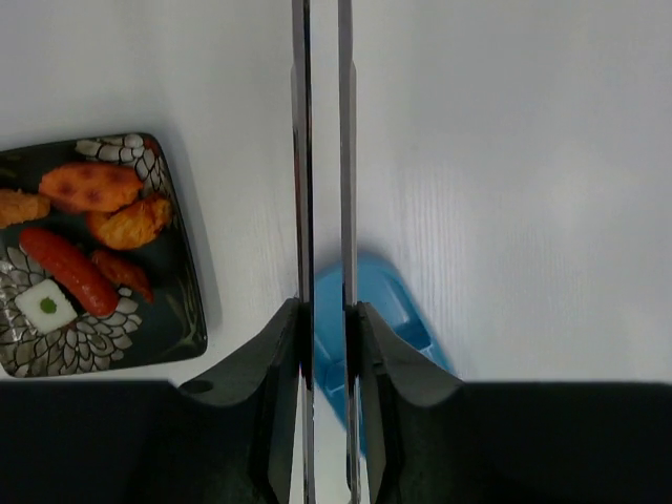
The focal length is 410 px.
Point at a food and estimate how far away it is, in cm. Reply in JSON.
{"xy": [43, 303], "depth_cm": 33.8}
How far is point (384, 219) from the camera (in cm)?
33.8
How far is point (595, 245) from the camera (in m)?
0.335
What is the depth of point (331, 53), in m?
0.309
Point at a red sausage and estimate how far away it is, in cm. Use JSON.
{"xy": [53, 251], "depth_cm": 32.6}
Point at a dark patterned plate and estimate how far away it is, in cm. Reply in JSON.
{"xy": [143, 333], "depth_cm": 36.1}
